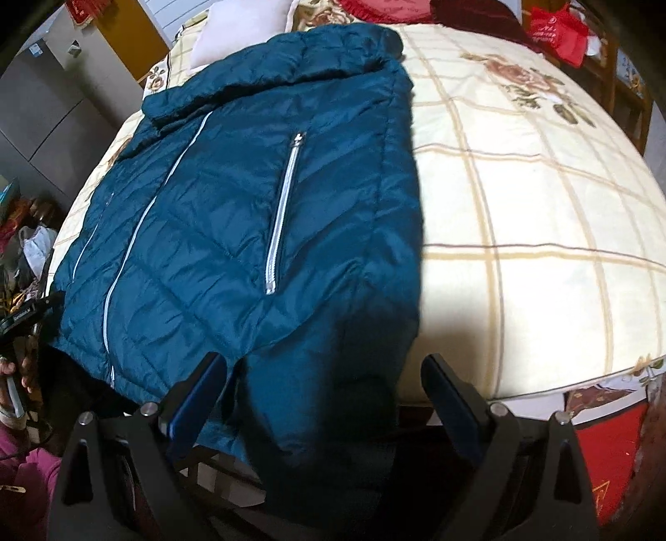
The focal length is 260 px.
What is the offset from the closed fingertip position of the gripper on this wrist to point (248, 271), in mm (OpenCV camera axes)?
(-48, -45, 27)

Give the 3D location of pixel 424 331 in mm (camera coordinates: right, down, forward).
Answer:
(57, 26, 132)

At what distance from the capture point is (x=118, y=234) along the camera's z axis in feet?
0.724

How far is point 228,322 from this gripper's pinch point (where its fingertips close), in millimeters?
59

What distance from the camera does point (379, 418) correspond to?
0.301 ft

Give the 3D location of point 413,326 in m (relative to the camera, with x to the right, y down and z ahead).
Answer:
(0.042, 0.019, 0.110)

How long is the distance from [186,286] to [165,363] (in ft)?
0.182

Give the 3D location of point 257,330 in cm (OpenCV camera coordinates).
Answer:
(-3.4, 2.5, 13.2)

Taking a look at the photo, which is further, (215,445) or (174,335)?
(174,335)

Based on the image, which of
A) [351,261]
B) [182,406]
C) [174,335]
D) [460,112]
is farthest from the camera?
[460,112]

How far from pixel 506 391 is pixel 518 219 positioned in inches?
4.56

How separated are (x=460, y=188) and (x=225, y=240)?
0.174 metres

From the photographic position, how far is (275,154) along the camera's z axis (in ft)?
0.625

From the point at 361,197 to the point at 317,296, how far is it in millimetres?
62

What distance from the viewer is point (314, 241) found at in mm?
132

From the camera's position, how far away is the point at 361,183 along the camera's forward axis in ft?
0.460

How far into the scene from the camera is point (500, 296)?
4.88 inches

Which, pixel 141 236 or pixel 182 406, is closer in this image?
pixel 182 406

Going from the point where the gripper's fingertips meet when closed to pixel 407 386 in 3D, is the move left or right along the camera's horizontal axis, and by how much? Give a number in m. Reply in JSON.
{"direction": "right", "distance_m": 0.045}

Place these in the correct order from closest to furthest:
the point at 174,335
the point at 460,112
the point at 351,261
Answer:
the point at 351,261
the point at 174,335
the point at 460,112

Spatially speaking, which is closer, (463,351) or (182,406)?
(182,406)

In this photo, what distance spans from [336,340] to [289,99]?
0.855 feet

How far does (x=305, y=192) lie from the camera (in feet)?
0.526

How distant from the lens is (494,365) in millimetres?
112

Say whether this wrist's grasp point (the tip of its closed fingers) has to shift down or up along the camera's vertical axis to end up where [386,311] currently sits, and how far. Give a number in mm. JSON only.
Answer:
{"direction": "up", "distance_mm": 25}

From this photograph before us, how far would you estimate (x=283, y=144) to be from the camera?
194 millimetres

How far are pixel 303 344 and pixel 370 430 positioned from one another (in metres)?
0.046
